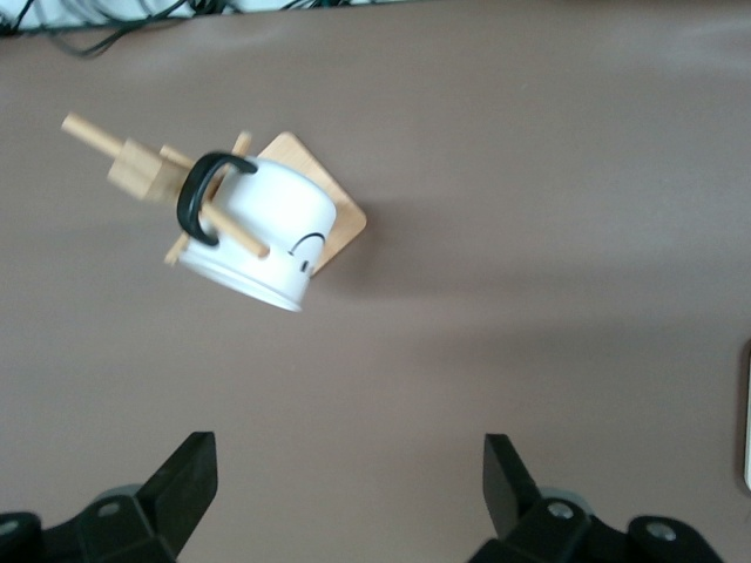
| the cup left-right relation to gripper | left |
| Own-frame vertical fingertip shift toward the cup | up |
